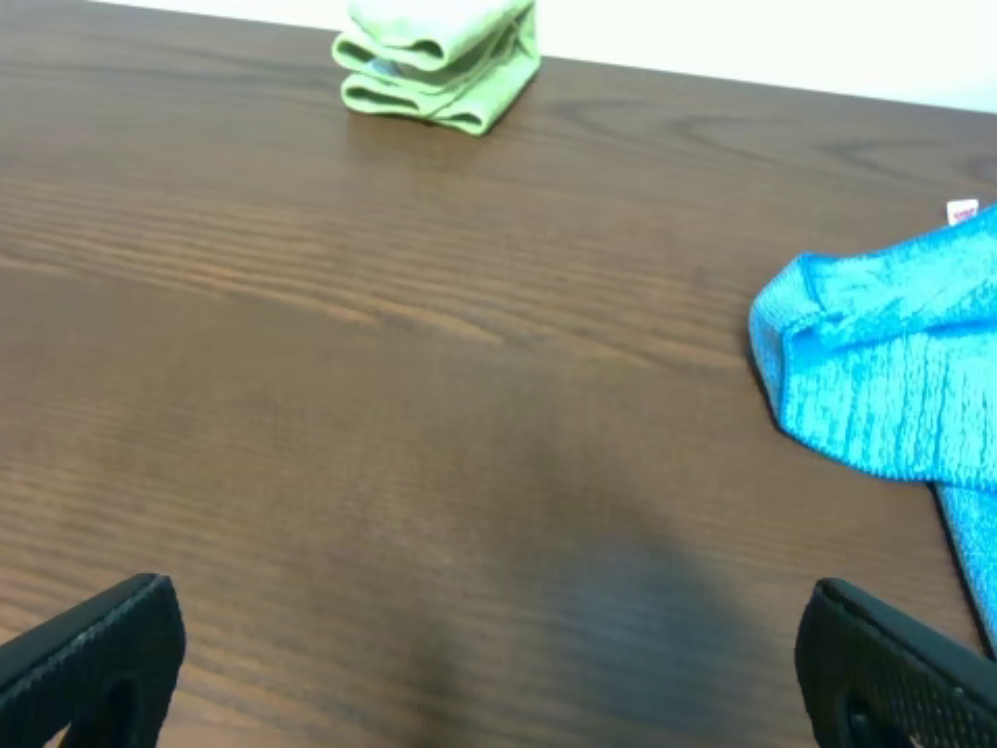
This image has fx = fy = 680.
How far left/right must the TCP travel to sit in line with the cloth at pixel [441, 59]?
The lateral move that lines the hand up with the cloth at pixel [441, 59] is 28 millimetres left.
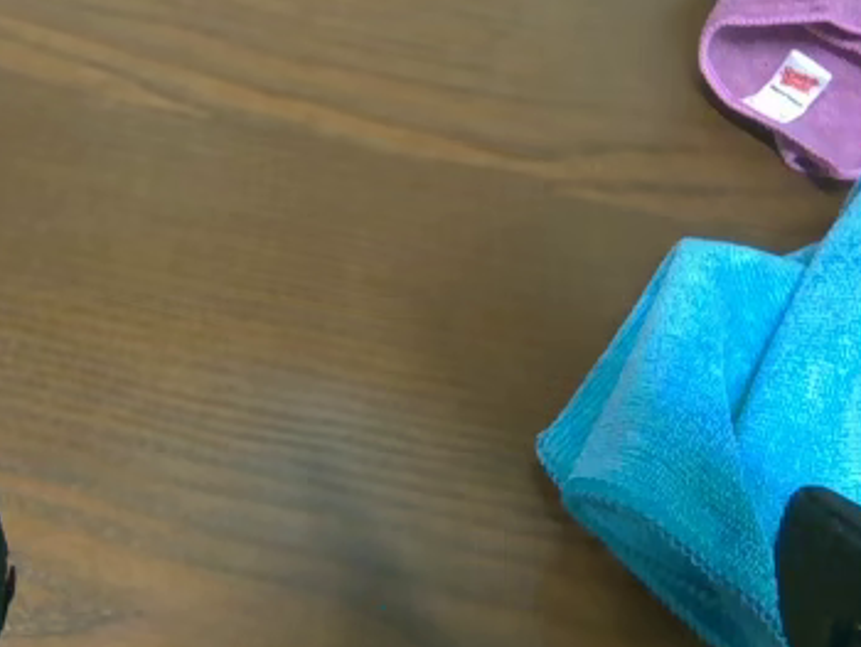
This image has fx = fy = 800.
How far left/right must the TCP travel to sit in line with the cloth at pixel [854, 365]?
The lateral move that lines the hand up with the cloth at pixel [854, 365] is 129 millimetres right.
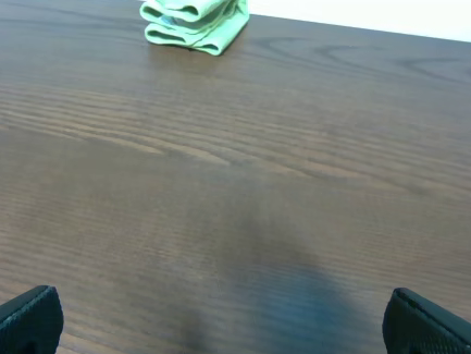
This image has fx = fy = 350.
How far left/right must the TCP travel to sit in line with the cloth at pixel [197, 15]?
The lateral move that lines the hand up with the cloth at pixel [197, 15] is 28 millimetres left.
